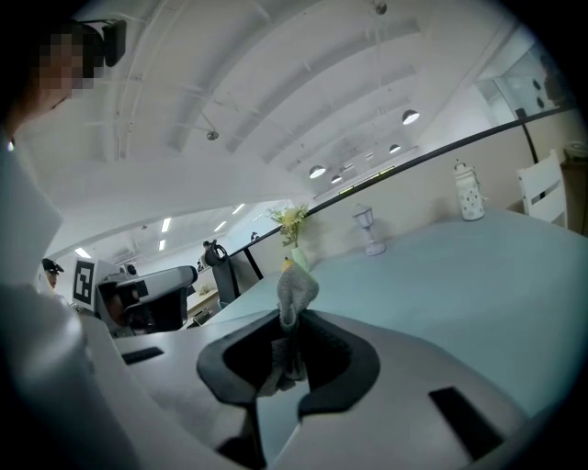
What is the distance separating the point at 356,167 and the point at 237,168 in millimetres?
4405

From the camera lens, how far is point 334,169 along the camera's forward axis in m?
5.396

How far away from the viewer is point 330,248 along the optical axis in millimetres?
660

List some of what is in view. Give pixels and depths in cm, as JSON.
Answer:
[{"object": "grey knitted cloth", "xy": [298, 293], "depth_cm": 10.0}]

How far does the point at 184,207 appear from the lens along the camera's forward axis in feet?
6.680

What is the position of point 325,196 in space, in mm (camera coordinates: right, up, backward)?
(1402, 1930, -6075)

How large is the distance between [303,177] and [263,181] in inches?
85.89

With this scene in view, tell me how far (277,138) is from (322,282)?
4.190m

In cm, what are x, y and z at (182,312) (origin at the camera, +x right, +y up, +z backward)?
(-16.9, -11.0, -16.2)

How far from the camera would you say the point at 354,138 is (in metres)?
4.142

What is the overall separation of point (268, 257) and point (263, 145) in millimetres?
3816

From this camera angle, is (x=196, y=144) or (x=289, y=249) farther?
(x=196, y=144)

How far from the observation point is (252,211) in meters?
5.599

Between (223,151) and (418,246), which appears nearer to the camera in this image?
(418,246)

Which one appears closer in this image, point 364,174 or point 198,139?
point 198,139

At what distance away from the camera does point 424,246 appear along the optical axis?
32.4cm

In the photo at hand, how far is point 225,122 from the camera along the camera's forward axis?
7.328ft

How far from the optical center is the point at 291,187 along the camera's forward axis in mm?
4939
